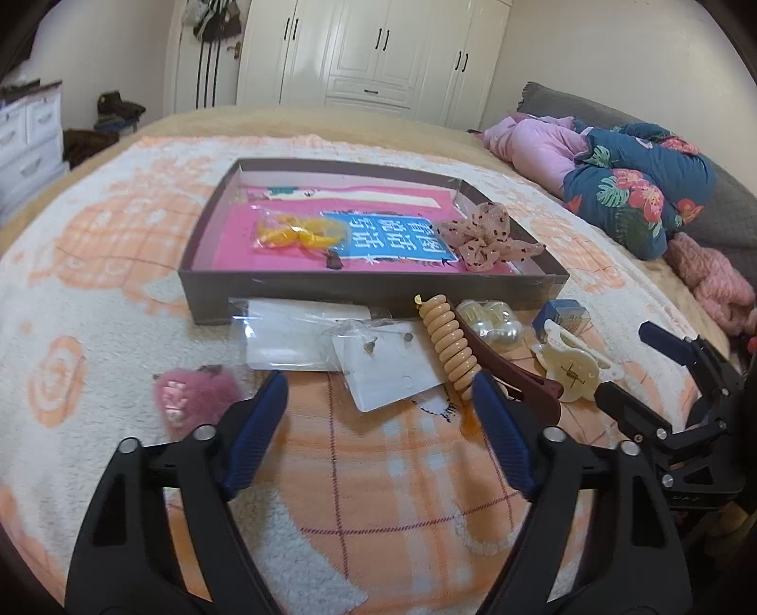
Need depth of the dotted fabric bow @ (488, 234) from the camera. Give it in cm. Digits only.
27.1
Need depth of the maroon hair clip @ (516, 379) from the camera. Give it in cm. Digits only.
13.6
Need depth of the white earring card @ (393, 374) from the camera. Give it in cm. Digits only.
13.8
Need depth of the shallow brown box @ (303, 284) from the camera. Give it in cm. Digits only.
15.2
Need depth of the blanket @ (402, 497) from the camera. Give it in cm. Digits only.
10.3
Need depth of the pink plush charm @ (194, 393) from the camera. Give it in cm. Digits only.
9.0
